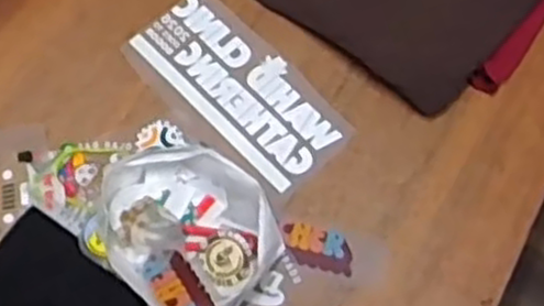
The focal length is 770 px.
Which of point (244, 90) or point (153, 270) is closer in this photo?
point (153, 270)

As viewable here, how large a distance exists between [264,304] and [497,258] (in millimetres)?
263

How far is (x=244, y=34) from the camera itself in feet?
3.148

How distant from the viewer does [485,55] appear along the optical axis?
0.927 metres

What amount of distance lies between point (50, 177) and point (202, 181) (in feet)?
0.577

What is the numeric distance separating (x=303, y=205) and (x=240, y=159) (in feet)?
0.300

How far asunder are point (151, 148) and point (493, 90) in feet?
1.351

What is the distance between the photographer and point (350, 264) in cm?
85.4

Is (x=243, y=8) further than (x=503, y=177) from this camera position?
Yes

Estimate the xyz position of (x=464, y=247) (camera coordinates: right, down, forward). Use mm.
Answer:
(213, 104, 851)

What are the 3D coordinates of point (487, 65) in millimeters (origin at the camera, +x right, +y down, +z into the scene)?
(263, -107, 931)

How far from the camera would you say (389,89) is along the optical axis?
921mm

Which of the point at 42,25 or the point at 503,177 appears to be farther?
the point at 42,25

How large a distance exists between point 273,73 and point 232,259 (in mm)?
237

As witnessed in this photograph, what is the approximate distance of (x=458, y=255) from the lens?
850 millimetres

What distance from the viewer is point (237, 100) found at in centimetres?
92.9

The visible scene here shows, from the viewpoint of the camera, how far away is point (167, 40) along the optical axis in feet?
3.154

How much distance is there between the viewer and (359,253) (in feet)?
2.807

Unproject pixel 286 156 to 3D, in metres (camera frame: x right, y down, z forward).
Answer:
(0.017, 0.004, 0.901)

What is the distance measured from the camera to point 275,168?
0.896 m

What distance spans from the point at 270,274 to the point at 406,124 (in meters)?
0.237
